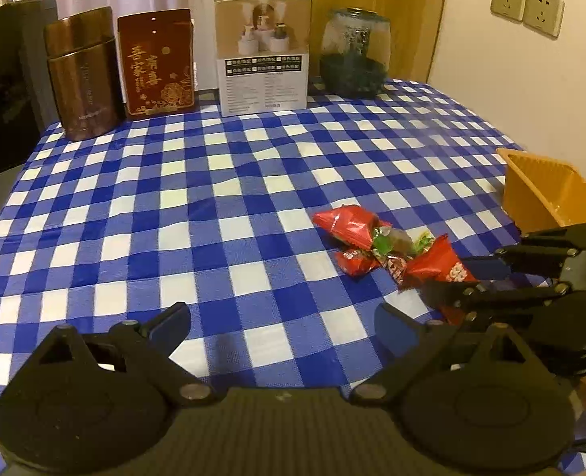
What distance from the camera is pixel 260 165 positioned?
0.329 metres

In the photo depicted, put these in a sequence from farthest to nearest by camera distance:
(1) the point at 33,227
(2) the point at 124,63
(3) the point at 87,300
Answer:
(2) the point at 124,63
(1) the point at 33,227
(3) the point at 87,300

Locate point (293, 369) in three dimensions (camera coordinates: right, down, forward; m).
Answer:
(0.001, 0.084, 0.178)

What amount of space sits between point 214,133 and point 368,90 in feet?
0.962

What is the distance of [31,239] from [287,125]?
0.353 m

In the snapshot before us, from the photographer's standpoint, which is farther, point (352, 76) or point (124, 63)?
point (352, 76)

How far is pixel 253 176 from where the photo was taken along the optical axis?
314 millimetres

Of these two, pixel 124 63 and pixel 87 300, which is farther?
pixel 124 63

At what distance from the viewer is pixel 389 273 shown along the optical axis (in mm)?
236

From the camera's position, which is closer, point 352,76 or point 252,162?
point 252,162

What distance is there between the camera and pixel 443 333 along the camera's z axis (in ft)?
0.276

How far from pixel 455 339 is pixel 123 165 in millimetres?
363

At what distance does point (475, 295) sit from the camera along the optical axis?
157 mm

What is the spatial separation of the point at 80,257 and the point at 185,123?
255mm

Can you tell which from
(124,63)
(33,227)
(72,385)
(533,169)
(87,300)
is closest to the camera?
(72,385)

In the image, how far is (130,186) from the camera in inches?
11.27

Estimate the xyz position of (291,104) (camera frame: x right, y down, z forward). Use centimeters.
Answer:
(0.0, -20.5, 43.1)

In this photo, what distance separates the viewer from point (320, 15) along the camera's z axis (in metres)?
0.453

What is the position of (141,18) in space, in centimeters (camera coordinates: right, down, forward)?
(-20.2, -29.6, 28.4)

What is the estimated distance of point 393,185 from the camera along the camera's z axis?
32.0cm

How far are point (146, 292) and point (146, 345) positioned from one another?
0.476 feet

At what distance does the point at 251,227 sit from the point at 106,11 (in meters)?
0.386

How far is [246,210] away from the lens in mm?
277
